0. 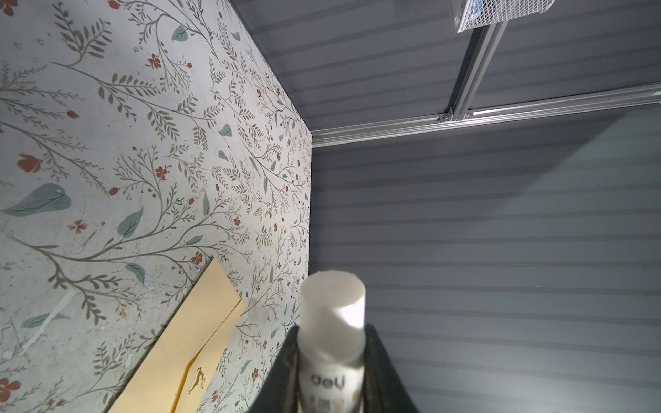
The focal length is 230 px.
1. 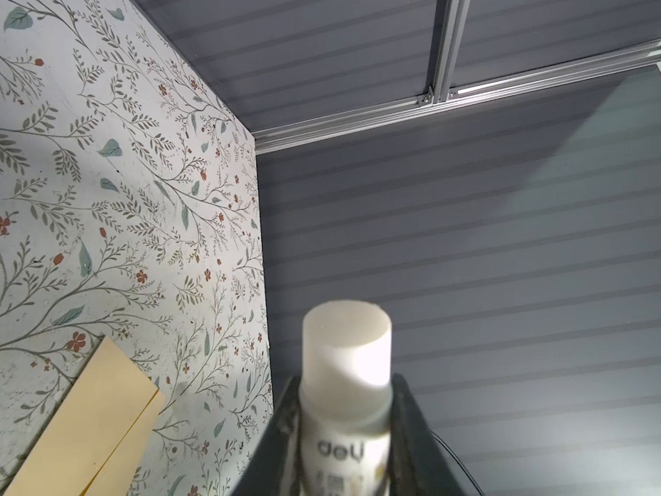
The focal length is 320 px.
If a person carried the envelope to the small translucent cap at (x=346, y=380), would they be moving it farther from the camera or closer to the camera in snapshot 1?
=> closer
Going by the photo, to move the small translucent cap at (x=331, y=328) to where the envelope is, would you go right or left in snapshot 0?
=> left
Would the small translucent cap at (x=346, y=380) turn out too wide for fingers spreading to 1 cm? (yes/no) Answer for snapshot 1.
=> yes
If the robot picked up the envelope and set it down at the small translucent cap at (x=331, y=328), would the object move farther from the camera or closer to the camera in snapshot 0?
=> closer
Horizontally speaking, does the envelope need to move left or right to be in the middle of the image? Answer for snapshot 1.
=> right
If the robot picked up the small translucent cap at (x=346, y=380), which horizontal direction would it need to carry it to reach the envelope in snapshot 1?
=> left
